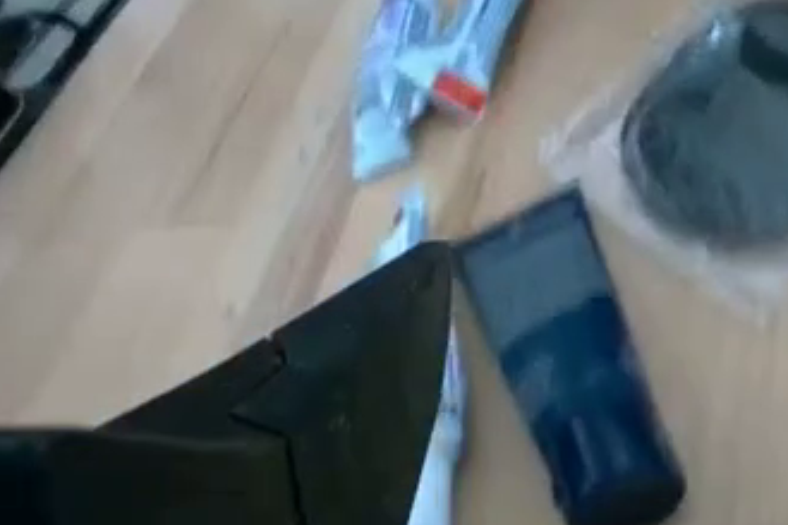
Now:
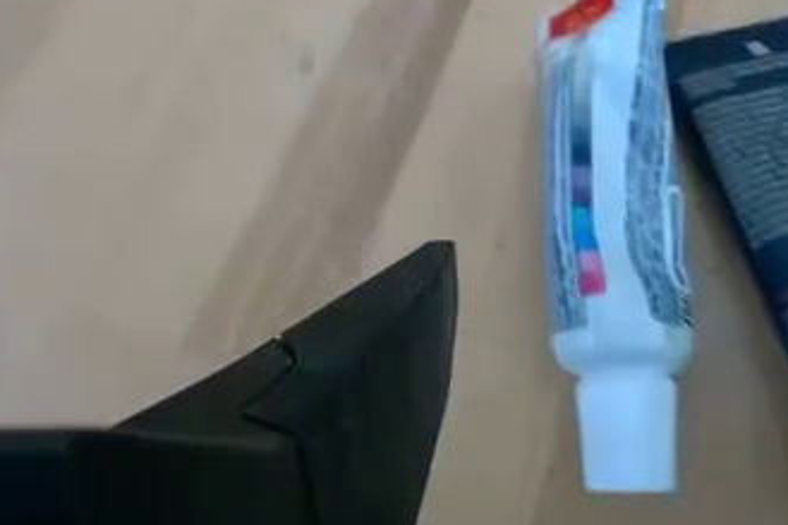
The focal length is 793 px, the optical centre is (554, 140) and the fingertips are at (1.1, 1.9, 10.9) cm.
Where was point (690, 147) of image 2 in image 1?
[470, 301]
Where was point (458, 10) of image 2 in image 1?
[329, 249]
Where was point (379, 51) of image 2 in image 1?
[277, 290]
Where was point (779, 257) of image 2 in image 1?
[515, 356]
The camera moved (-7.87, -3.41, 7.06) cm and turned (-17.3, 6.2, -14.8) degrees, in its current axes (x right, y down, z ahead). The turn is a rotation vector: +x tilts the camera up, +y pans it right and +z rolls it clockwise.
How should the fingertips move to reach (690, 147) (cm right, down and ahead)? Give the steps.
In image 1: (470, 301)
Lens distortion: small
With the camera's turn undone = (470, 301) rotated by (17.3, -6.2, 14.8) degrees = (376, 24)
Parallax in x = 376 − 690 = -314 px
Pixels from centre = 376 − 554 = -178 px
Depth = (focal length × move right − pixels from centre × move ahead) ÷ parallax = (793 × (-7.87) − (-178) × 7.06) ÷ (-314) = (-6240.91 − (-1256.68)) ÷ (-314) = -4984.23 ÷ (-314) = 15.9 cm
Right of the camera = (x − centre x) × depth ÷ focal length = (690 − 554) × 15.9 ÷ 793 = 2.7 cm
Down from the camera = (y − centre y) × depth ÷ focal length = (147 − 140) × 15.9 ÷ 793 = 0.1 cm
Offset = (right, down, depth) − fingertips = (2.7, 0.1, 15.9) − (1.1, 1.9, 10.9) = (1.6, -1.8, 5.0) cm
Between the fingers? no
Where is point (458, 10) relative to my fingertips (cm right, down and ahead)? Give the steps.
In image 1: (329, 249)
Lens distortion: small
With the camera's turn undone = (329, 249) rotated by (17.3, -6.2, 14.8) degrees = (239, -67)
Parallax in x = 239 − 458 = -219 px
Pixels from centre = 239 − 554 = -315 px
Depth = (focal length × move right − pixels from centre × move ahead) ÷ parallax = (793 × (-7.87) − (-315) × 7.06) ÷ (-219) = (-6240.91 − (-2223.9)) ÷ (-219) = -4017.01 ÷ (-219) = 18.3 cm
Right of the camera = (x − centre x) × depth ÷ focal length = (458 − 554) × 18.3 ÷ 793 = -2.2 cm
Down from the camera = (y − centre y) × depth ÷ focal length = (10 − 140) × 18.3 ÷ 793 = -3.0 cm
Offset = (right, down, depth) − fingertips = (-2.2, -3.0, 18.3) − (1.1, 1.9, 10.9) = (-3.3, -4.9, 7.4) cm
Between the fingers? no
